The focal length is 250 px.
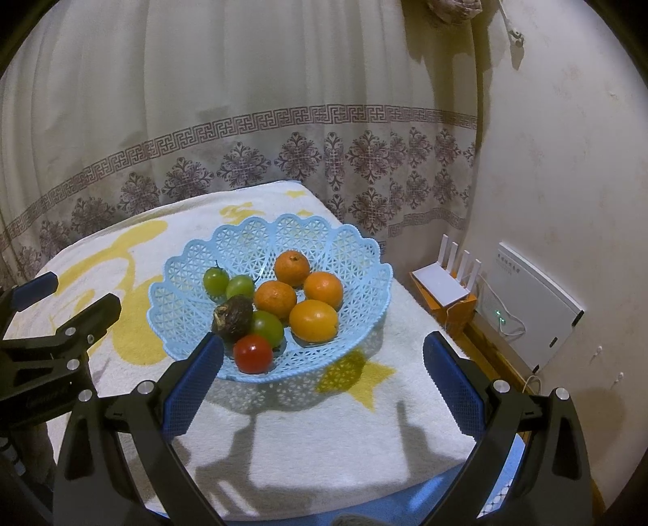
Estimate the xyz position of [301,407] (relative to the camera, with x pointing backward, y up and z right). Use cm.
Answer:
(-16.0, -10.3, -1.5)

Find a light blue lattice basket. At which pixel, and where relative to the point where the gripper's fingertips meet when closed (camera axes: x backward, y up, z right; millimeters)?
[182, 279], offset (-96, 22, -142)

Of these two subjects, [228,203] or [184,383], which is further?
[228,203]

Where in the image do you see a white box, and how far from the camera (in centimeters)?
[531,304], 62.6 centimeters

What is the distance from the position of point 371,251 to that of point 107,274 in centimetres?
44.0

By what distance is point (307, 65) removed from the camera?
1.598 feet

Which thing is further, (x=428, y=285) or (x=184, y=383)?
(x=428, y=285)

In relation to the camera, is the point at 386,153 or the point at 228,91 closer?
the point at 228,91

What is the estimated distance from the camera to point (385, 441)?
13.3 centimetres

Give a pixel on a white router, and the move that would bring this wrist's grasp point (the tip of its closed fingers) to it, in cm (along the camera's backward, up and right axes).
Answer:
(450, 279), offset (-80.0, -2.2, 53.1)

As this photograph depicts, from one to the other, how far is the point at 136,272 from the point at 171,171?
0.33m

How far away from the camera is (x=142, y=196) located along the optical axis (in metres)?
0.54

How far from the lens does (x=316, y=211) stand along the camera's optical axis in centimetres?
42.5

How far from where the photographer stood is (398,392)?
0.539ft

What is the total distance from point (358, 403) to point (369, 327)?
6.1 centimetres

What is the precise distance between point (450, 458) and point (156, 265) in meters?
0.44

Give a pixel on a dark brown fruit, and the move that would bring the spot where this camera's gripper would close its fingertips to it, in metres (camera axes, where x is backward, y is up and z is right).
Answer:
(233,317), offset (-0.041, -0.001, -0.065)

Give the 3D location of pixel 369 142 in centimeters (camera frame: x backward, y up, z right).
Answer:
(-58.3, 32.1, 12.5)

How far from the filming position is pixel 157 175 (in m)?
0.52

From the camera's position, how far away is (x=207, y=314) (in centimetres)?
22.4

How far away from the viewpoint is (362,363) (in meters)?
0.19
